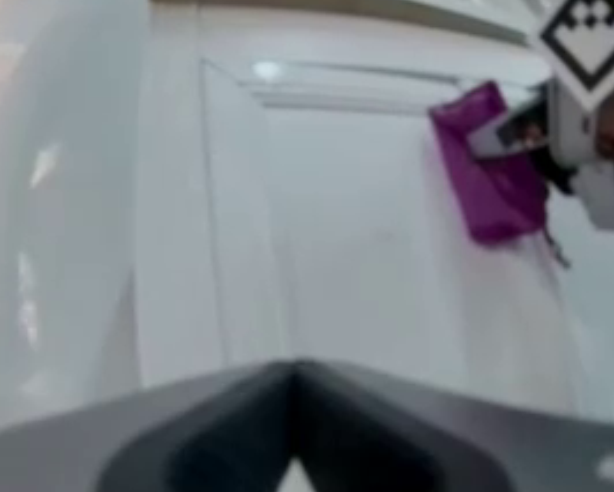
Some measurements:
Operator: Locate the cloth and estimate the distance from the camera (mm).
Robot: column 490, row 176, 283 mm
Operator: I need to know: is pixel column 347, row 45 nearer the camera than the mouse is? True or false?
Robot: This photo doesn't show any mouse.
